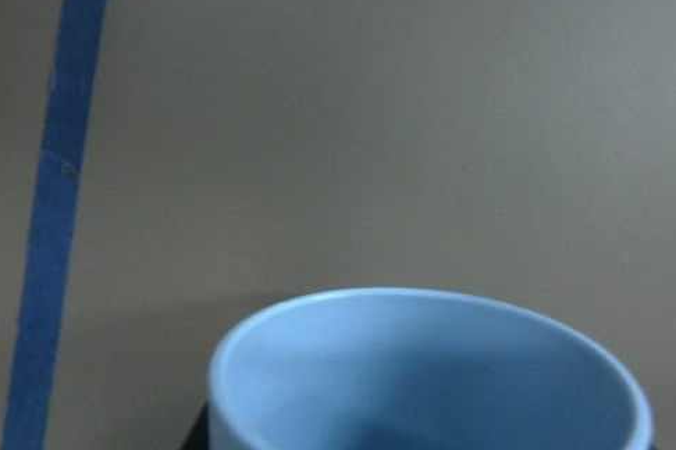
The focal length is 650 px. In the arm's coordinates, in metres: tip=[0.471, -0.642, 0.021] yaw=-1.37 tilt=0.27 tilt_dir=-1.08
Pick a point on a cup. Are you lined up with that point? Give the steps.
Cup: pixel (367, 403)
Going straight down, the gripper lands at: (401, 419)
Error right in the image ≈ -0.009 m
Error up in the image ≈ 0.005 m
Image right, in the arm's axes = (cos(yaw), sin(yaw)) = (cos(-1.37), sin(-1.37)) = (0.199, -0.980)
Image up, in the arm's axes = (-sin(yaw), cos(yaw)) = (0.980, 0.199)
Move = error right * image right + error up * image up = -0.009 * (0.199, -0.980) + 0.005 * (0.980, 0.199) = (0.003, 0.010) m
Target = tip + move = (0.471, -0.642) + (0.003, 0.010) = (0.474, -0.632) m
Distance to move = sqrt(0.003^2 + 0.010^2) = 0.010 m
Lined up (within 0.02 m)? 0.010 < 0.02, so yes
